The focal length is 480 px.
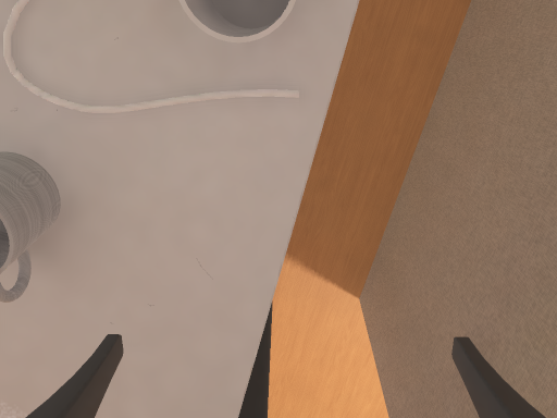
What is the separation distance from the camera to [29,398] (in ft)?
1.699

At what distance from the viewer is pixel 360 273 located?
1.342 m

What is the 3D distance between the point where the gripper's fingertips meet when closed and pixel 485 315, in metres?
0.650

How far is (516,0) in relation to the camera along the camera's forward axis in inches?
33.65

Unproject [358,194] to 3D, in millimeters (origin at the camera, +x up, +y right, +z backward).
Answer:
(39, 210, -1248)

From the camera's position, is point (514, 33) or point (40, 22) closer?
point (40, 22)

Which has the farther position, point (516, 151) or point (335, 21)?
point (516, 151)

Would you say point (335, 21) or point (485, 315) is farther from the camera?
point (485, 315)

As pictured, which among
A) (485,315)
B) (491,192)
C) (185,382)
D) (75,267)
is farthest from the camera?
(491,192)

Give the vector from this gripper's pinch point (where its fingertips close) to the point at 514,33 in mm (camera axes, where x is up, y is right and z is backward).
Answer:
(353, 410, -677)

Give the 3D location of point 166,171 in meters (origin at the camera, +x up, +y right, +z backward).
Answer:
(0.033, -0.097, -0.413)

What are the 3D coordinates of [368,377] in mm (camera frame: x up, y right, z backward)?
(-525, 281, -1488)

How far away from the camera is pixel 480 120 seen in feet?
2.902

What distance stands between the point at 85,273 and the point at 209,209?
0.140 m

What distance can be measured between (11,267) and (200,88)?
10.00 inches

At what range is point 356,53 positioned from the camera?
3.645 feet

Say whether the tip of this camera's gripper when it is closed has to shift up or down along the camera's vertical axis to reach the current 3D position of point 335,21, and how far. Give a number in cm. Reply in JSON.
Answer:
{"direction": "up", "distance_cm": 18.9}

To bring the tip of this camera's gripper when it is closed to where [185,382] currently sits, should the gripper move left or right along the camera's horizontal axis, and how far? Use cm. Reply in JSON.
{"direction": "left", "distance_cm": 10.2}

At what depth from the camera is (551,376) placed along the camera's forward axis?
556 millimetres

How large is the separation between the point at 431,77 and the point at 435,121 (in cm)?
11.0

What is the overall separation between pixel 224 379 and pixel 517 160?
0.544 meters

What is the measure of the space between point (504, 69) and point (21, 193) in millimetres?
795

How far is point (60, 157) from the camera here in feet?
1.344

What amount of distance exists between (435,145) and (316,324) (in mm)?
643

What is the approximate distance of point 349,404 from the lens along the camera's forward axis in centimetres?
153.3

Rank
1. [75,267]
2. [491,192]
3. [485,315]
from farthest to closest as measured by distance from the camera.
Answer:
[491,192] → [485,315] → [75,267]

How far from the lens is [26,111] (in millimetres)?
394
